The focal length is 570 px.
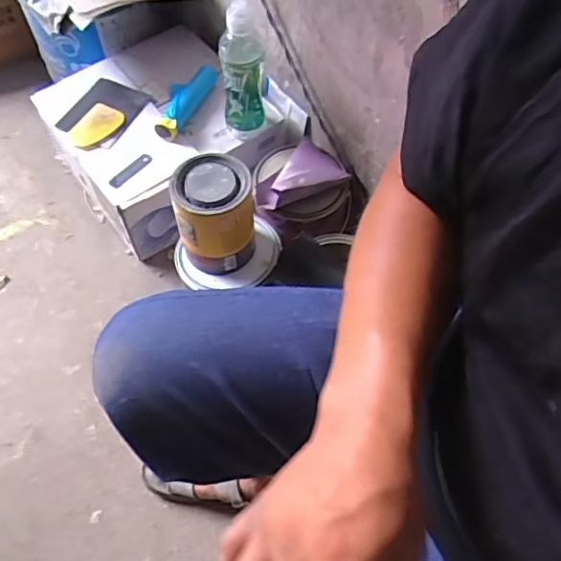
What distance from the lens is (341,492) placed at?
0.911 feet

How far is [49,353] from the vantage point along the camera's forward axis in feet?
3.103

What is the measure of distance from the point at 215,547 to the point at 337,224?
0.525m

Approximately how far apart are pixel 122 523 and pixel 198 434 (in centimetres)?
42.4

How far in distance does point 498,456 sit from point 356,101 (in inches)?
25.48

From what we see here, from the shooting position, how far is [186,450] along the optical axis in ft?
1.596

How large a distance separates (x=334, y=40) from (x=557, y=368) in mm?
684

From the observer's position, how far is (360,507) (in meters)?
0.270

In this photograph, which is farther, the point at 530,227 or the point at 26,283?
the point at 26,283

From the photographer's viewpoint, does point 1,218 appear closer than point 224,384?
No

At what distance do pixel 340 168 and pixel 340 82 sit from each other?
133mm

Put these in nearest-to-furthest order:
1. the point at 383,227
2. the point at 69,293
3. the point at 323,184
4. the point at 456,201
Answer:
the point at 456,201 → the point at 383,227 → the point at 323,184 → the point at 69,293

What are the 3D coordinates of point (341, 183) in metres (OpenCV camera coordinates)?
(0.097, -0.156, 0.916)

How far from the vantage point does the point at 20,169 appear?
1149 mm

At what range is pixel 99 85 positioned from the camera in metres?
1.029

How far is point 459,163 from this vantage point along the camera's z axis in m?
0.326

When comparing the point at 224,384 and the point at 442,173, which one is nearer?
the point at 442,173

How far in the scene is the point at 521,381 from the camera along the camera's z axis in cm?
28.4

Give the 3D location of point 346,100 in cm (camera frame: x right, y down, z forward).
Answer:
(10.0, -27.4, 87.3)

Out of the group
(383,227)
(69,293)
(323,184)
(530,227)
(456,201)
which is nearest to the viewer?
(530,227)

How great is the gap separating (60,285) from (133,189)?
23.4 cm

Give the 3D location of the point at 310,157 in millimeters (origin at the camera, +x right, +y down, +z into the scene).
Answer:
(49, -198, 919)

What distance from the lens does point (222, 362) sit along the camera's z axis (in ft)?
1.484
